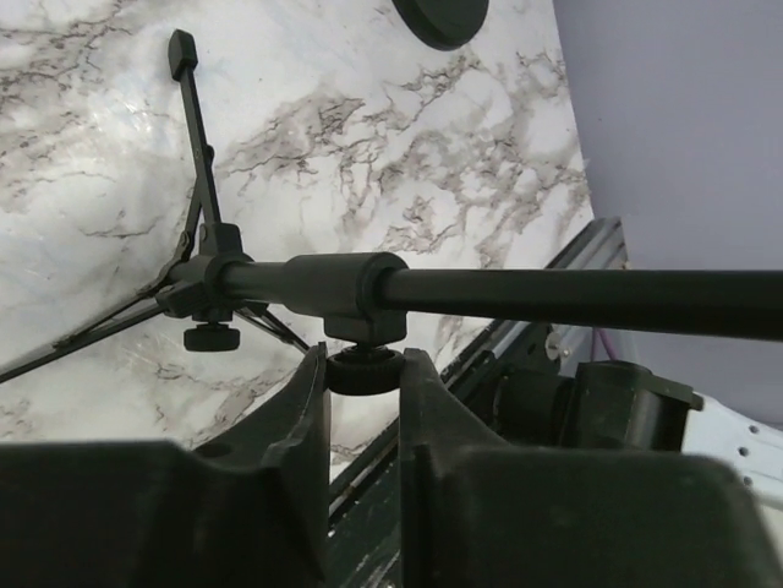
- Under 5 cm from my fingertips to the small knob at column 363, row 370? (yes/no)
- yes
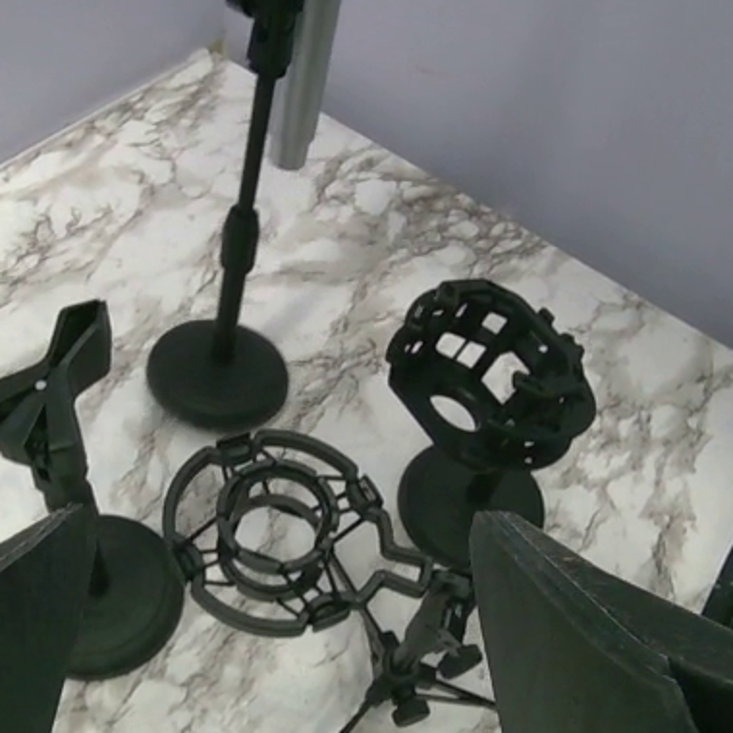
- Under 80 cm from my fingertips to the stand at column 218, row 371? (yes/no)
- yes
